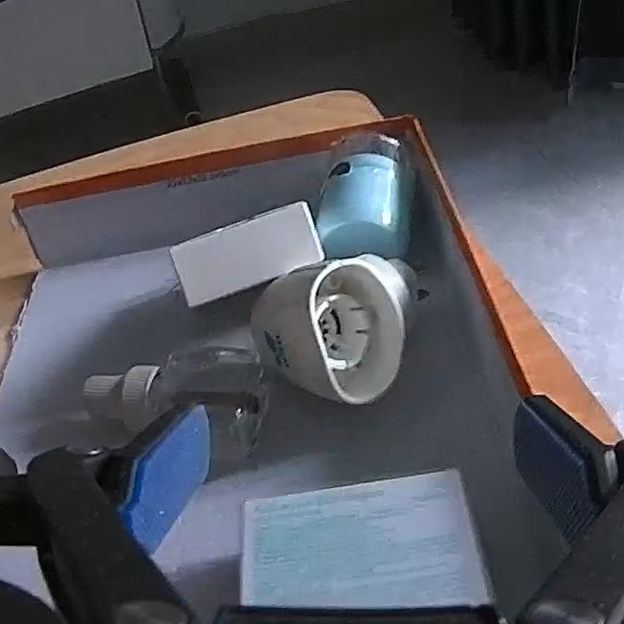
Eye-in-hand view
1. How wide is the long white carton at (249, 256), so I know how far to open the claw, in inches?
around 1.0in
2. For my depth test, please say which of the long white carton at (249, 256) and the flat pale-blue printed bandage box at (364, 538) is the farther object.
the long white carton
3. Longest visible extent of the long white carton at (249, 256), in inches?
around 2.2in
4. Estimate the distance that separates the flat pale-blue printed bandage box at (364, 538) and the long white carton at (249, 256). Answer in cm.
around 12.5cm
